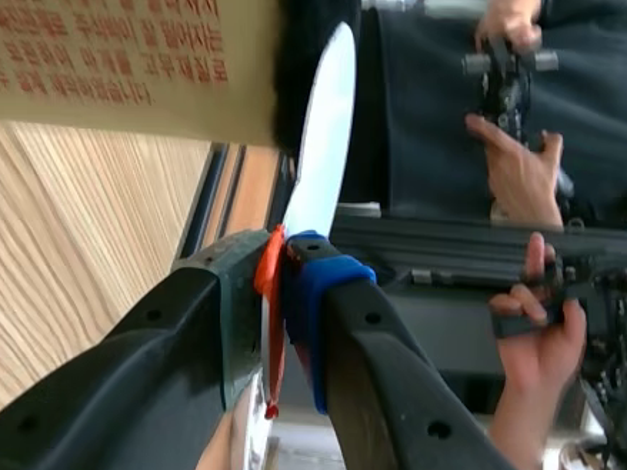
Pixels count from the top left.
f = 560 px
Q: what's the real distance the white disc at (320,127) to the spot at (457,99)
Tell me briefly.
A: About 74.9 cm apart.
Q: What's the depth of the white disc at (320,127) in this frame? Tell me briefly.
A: 14.7 cm, roughly.
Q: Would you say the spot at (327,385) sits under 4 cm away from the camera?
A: No.
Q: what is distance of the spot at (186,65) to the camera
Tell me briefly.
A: Close to 14.2 cm.
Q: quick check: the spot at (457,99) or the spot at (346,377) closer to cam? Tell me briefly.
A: The spot at (346,377) sits closer.
